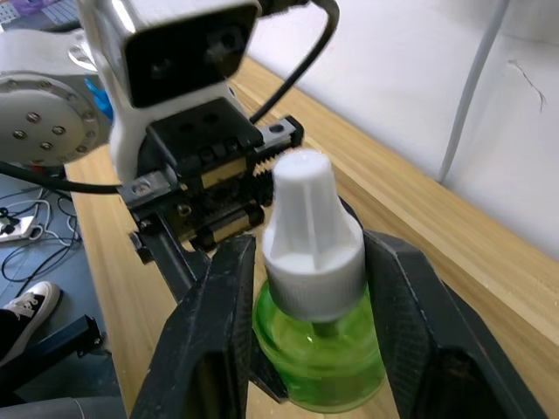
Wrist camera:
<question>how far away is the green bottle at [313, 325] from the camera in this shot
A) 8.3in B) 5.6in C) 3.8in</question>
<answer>C</answer>
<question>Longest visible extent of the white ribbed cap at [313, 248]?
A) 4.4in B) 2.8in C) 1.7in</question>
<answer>C</answer>
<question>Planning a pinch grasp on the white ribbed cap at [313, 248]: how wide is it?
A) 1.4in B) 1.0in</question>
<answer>B</answer>
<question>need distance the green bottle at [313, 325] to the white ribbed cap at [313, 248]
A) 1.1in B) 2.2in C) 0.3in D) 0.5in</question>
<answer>A</answer>
